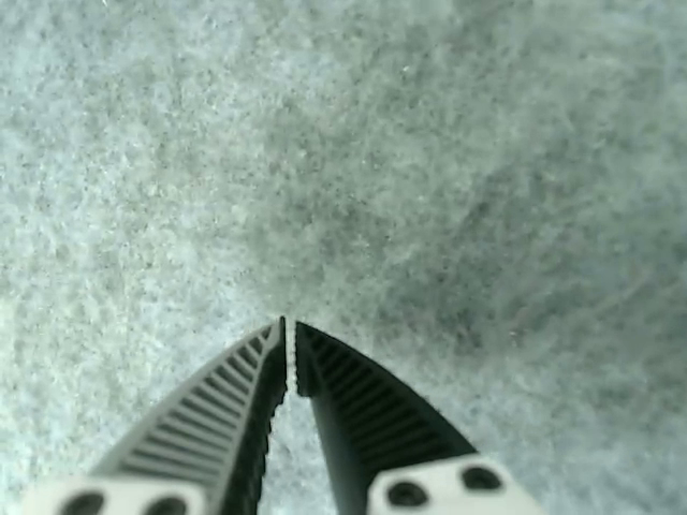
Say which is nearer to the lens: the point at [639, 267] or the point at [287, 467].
point at [639, 267]

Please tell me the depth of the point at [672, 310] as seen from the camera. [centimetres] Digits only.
11

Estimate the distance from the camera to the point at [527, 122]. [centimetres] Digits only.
11

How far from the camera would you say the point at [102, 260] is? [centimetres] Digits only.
16

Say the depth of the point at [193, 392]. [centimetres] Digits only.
10

